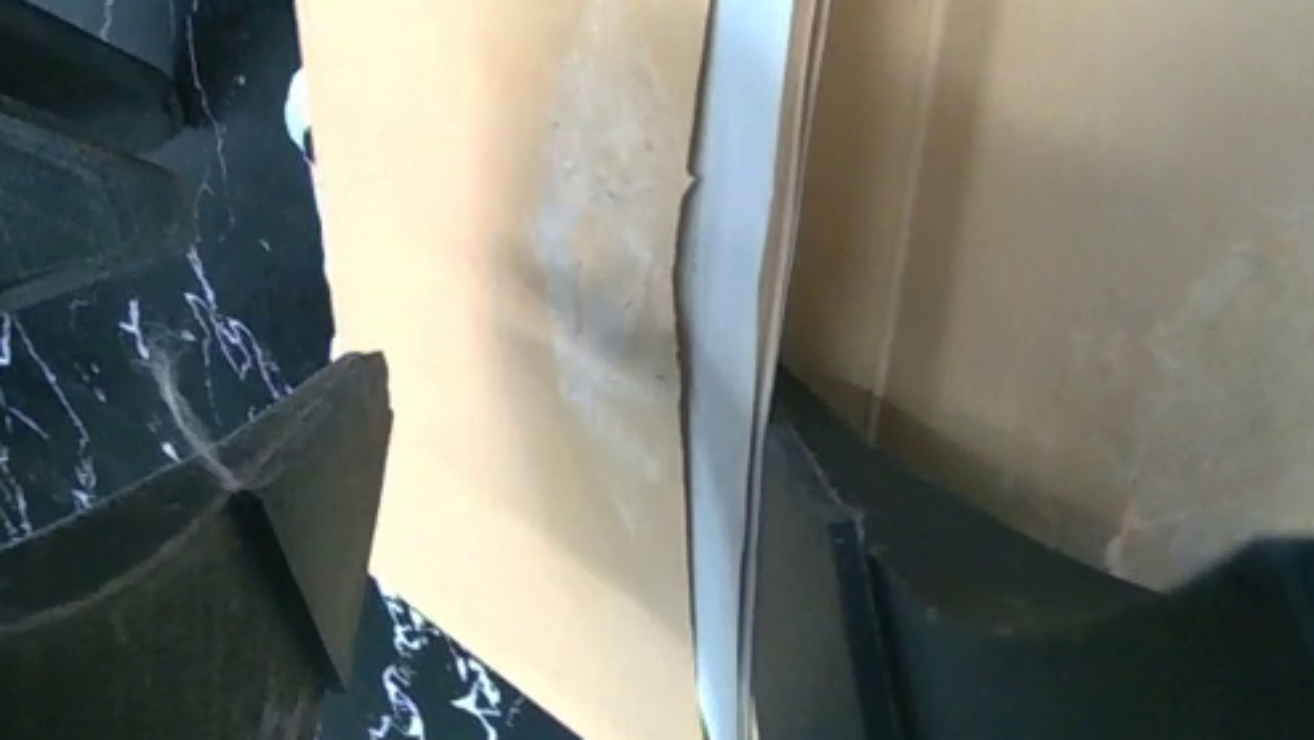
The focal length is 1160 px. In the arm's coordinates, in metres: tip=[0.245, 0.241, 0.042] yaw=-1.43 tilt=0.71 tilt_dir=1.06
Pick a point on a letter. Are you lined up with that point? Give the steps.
Letter: pixel (756, 123)
Going straight down, the gripper lands at: (650, 302)
Offset right in the picture ≈ 0.018 m
Offset up in the picture ≈ 0.033 m
Picture right, in the arm's axes = (cos(yaw), sin(yaw)) = (cos(-1.43), sin(-1.43)) = (0.140, -0.990)
Picture up, in the arm's axes = (-sin(yaw), cos(yaw)) = (0.990, 0.140)
Move = offset right × picture right + offset up × picture up = 0.018 × (0.140, -0.990) + 0.033 × (0.990, 0.140) = (0.035, -0.013) m
Target = tip + move = (0.245, 0.241) + (0.035, -0.013) = (0.280, 0.228) m
Distance to move = √(0.035² + (-0.013)²) = 0.037 m
Lined up (within 0.02 m)? 0.037 ≥ 0.02, so no
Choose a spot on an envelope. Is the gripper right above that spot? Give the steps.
Envelope: pixel (1105, 73)
Going straight down, the gripper lands at: (650, 302)
Offset right in the picture ≈ 0.055 m
Offset up in the picture ≈ 0.044 m
Picture right, in the arm's axes = (cos(yaw), sin(yaw)) = (cos(-1.43), sin(-1.43)) = (0.140, -0.990)
Picture up, in the arm's axes = (-sin(yaw), cos(yaw)) = (0.990, 0.140)
Move = offset right × picture right + offset up × picture up = 0.055 × (0.140, -0.990) + 0.044 × (0.990, 0.140) = (0.051, -0.048) m
Target = tip + move = (0.245, 0.241) + (0.051, -0.048) = (0.296, 0.193) m
Distance to move = √(0.051² + (-0.048)²) = 0.070 m
Lined up (within 0.02 m)? 0.070 ≥ 0.02, so no
